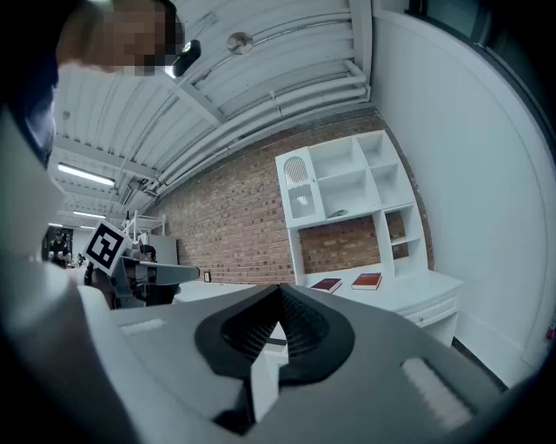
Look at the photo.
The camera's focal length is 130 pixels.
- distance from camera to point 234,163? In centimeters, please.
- ~172.7 cm
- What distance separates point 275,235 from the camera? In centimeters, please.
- ~136.2 cm
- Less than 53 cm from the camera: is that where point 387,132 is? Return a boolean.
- false
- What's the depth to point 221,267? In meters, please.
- ~1.559 m
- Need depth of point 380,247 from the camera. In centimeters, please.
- ~90.5 cm
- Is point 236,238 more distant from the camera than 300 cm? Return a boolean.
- false
